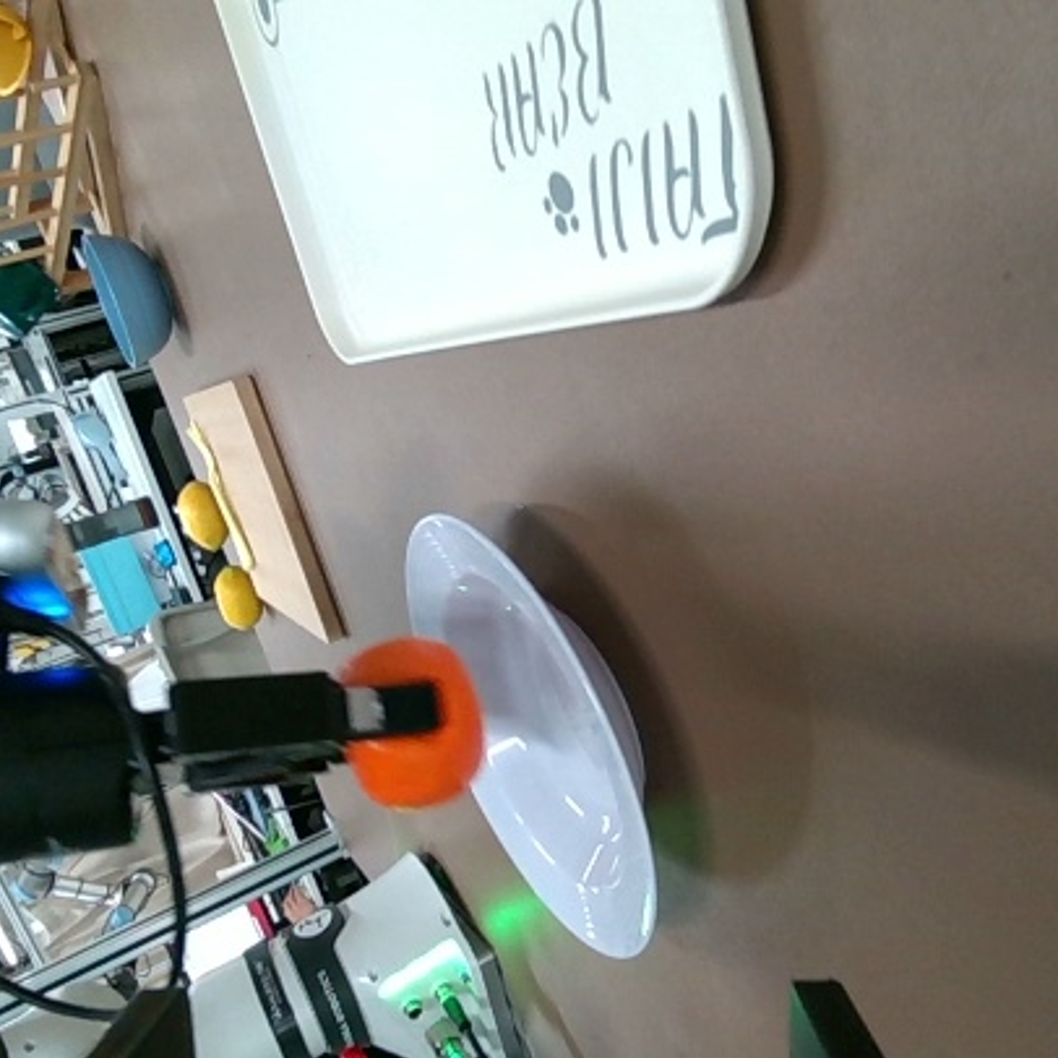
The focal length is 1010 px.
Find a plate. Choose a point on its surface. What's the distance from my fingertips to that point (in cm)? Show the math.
Where the fingertips would meet: at (495, 996), depth: about 16.4 cm
Plate: at (558, 788), depth: about 51.2 cm
Ahead = object depth - fingertip depth = 51.2 - 16.4 = 34.8 cm
Right of the fingertips: about 1.0 cm
Down from the fingertips: about 2.1 cm
Total distance = sqrt(ahead^2 + right^2 + down^2) = sqrt(34.8^2 + 1.0^2 + 2.1^2) = 34.9 cm
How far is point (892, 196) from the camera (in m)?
0.21
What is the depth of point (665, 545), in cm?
35.1
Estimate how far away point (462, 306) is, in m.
0.41
